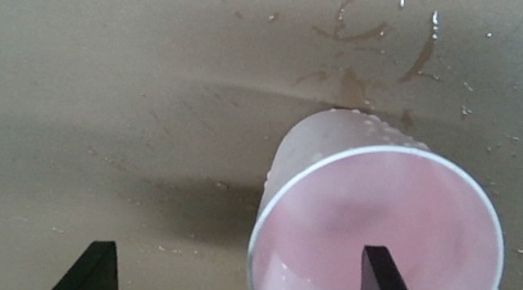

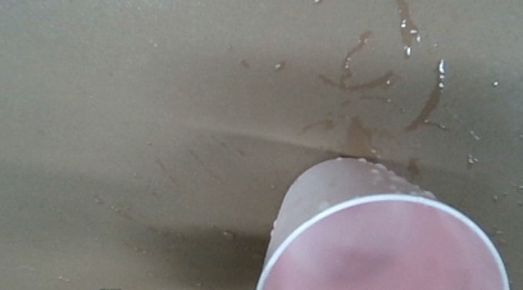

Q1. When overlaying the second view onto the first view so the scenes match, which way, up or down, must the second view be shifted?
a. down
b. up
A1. b. up

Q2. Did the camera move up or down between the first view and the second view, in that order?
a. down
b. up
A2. b. up

